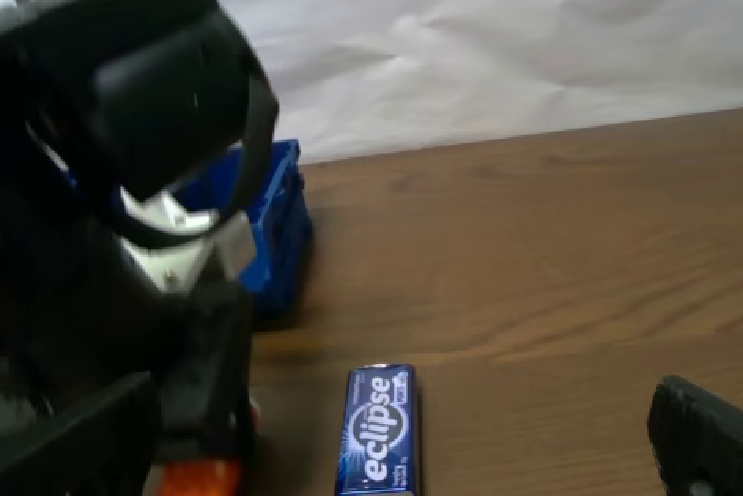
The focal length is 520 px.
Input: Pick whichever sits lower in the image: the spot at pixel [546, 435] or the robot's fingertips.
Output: The spot at pixel [546, 435].
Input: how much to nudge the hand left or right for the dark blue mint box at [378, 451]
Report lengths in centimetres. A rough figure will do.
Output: 2 centimetres to the left.
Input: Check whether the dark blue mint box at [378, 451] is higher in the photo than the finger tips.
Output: No.
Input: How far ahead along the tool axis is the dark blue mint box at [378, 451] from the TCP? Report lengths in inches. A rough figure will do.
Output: 4 inches.
